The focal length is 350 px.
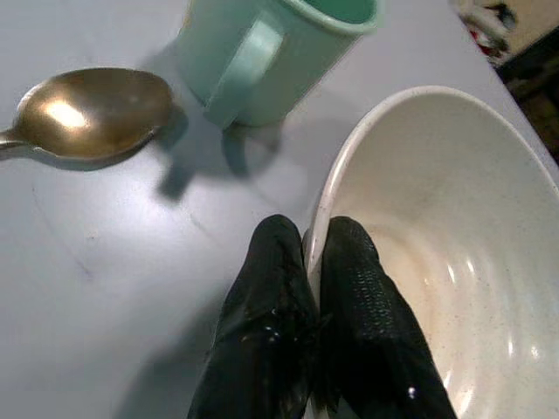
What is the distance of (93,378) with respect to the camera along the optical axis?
0.129m

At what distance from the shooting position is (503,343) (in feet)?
0.526

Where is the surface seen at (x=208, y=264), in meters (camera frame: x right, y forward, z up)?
(-0.034, 0.168, -0.029)

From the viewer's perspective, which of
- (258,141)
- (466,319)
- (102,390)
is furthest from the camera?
(258,141)

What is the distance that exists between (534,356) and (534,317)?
0.017m

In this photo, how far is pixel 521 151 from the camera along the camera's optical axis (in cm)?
13.9

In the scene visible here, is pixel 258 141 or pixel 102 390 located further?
pixel 258 141

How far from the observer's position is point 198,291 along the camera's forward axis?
161 mm

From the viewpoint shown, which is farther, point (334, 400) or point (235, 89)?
point (235, 89)

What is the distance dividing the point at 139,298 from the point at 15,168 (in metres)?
0.071

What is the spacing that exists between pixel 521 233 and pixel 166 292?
16.1cm

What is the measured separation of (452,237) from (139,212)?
0.483ft

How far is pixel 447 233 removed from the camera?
0.168 meters

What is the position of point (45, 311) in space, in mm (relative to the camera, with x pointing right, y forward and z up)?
(-85, 129, -40)

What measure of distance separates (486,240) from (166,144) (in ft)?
0.533

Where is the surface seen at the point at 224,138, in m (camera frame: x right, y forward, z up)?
(-0.030, 0.199, 0.037)

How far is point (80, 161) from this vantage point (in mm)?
154

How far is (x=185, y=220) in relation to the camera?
0.559 ft

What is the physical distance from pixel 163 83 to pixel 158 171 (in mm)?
46

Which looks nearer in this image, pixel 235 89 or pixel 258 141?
pixel 235 89

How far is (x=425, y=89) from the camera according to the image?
0.376ft

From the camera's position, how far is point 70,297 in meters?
0.135

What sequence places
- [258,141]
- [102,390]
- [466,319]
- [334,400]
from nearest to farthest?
[334,400]
[102,390]
[466,319]
[258,141]
